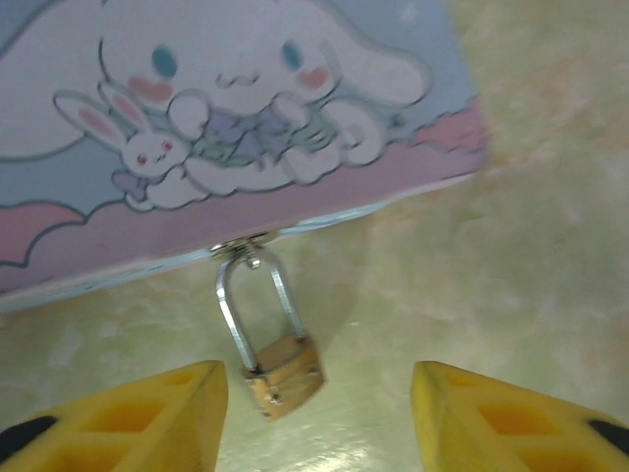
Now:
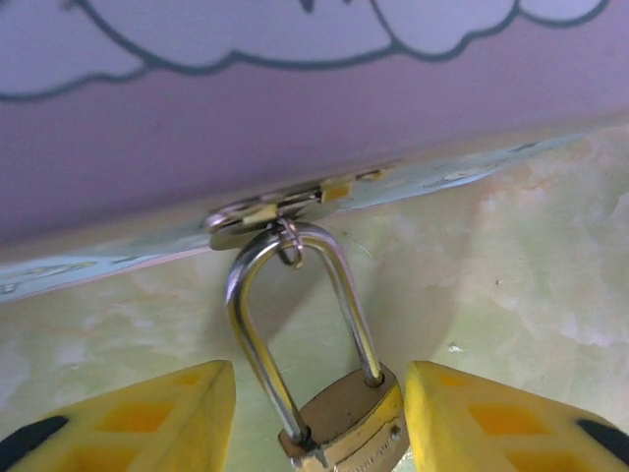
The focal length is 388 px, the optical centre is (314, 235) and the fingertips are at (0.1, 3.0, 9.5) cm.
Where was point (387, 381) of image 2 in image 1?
[306, 337]
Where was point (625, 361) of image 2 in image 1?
[465, 331]
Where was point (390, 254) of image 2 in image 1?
[310, 263]
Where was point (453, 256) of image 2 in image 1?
[352, 264]
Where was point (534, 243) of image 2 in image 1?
[405, 255]
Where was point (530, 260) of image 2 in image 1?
[403, 266]
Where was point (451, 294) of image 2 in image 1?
[351, 289]
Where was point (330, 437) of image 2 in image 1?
[272, 368]
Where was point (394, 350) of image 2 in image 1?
[314, 324]
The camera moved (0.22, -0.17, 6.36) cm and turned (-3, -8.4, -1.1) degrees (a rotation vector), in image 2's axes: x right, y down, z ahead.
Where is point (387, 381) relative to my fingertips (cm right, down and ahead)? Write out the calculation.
Match in image 1: (306, 337)
Lens distortion: small
Corrected for the turn = (306, 337) rotated by (3, 8.4, 1.1) degrees = (361, 317)
Disparity in y = 317 − 381 = -64 px
Pixels from centre = 317 − 235 = 82 px
Depth = (focal length × move down − pixels from centre × move ahead) / disparity = (388 × (-0.17) − 82 × 6.36) / (-64) = (-65.96 − 521.52) / (-64) = -587.48 / (-64) = 9.2 cm
Right of the camera = (x − centre x) × depth / focal length = (387 − 314) × 9.2 / 388 = 1.7 cm
Down from the camera = (y − centre y) × depth / focal length = (381 − 235) × 9.2 / 388 = 3.5 cm
Offset = (right, down, depth) − fingertips = (1.7, 3.5, 9.2) − (0.1, 3.0, 9.5) = (1.6, 0.5, -0.3) cm
Between the fingers? yes
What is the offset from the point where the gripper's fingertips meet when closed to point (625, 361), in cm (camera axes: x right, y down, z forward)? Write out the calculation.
Match in image 1: (465, 331)
Lens distortion: small
Corrected for the turn = (465, 331) rotated by (3, 8.4, 1.1) degrees = (531, 319)
Disparity in x = 531 − 625 = -94 px
Pixels from centre = 531 − 314 = 217 px
Depth = (focal length × move right − pixels from centre × move ahead) / disparity = (388 × 0.22 − 217 × 6.36) / (-94) = (85.36 − 1380.12) / (-94) = -1294.76 / (-94) = 13.8 cm
Right of the camera = (x − centre x) × depth / focal length = (625 − 314) × 13.8 / 388 = 11.1 cm
Down from the camera = (y − centre y) × depth / focal length = (361 − 235) × 13.8 / 388 = 4.5 cm
Offset = (right, down, depth) − fingertips = (11.1, 4.5, 13.8) − (0.1, 3.0, 9.5) = (11.0, 1.5, 4.3) cm
Between the fingers? no
